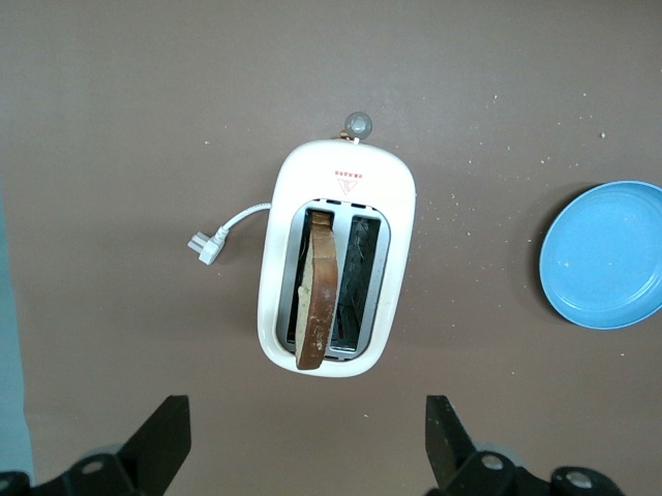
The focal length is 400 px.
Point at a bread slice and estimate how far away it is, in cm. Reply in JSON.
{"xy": [318, 289], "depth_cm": 28.8}
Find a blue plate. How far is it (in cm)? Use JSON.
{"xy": [601, 255], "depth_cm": 53.0}
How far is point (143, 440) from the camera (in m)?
0.116
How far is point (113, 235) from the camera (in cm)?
50.7
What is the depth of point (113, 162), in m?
0.486
